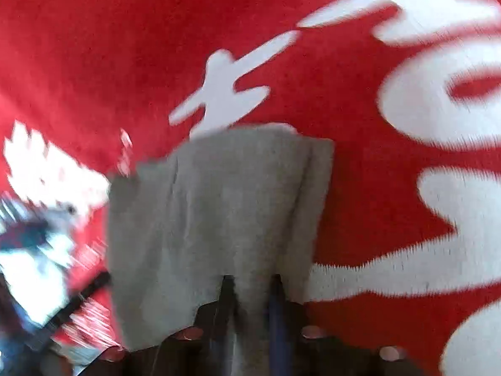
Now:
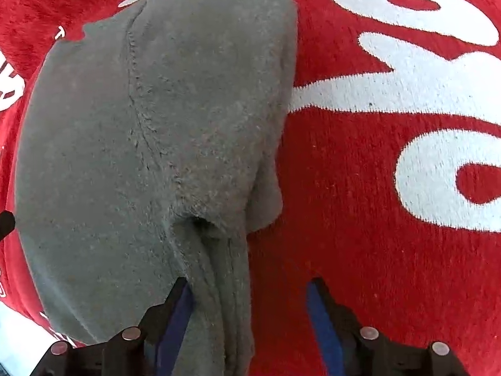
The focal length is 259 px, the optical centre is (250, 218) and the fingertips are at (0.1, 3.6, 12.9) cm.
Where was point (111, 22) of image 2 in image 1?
[156, 172]
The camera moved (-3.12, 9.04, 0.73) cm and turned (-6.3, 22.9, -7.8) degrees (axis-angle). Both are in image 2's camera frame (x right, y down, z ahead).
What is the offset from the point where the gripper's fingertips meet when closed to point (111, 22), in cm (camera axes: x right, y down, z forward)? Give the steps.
In image 1: (156, 172)
Lens distortion: too large to triangulate
Estimated depth ≈ 14.2 cm
Right of the camera ≈ -11.3 cm
Down from the camera ≈ -16.1 cm
Offset = (right, down, depth) - fingertips = (-11.3, -16.1, 14.2) - (0.1, 3.6, 12.9) = (-11.4, -19.7, 1.3) cm
Between the fingers? no
